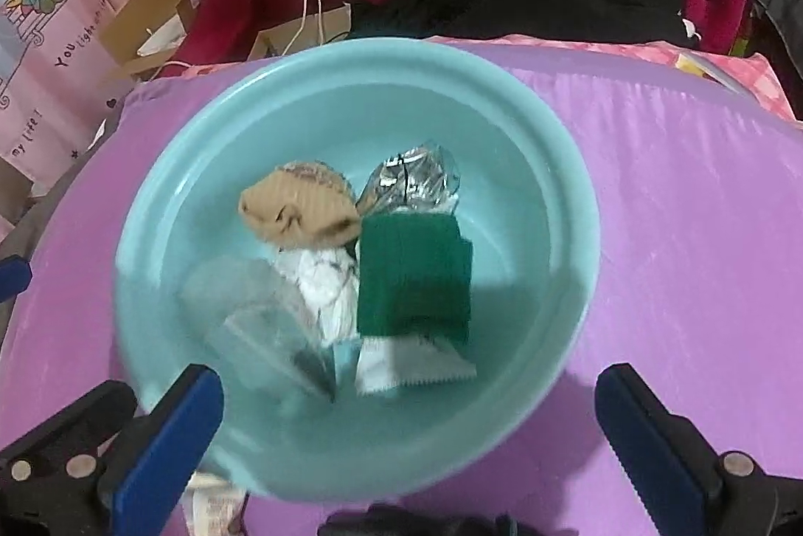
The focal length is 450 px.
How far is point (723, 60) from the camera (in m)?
0.365
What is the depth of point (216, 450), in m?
0.176
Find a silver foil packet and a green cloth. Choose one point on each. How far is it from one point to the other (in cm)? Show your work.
Silver foil packet: pixel (422, 179), depth ≈ 28.4 cm
Green cloth: pixel (414, 259), depth ≈ 25.4 cm
Gap in the image plane ≈ 4.9 cm
Depth gap = 28.4 − 25.4 = 3.0 cm
Straight-line distance = √(gap in the image plane² + depth gap²) = √(4.9² + 3.0²) = 5.7 cm
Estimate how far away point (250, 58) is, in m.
0.866
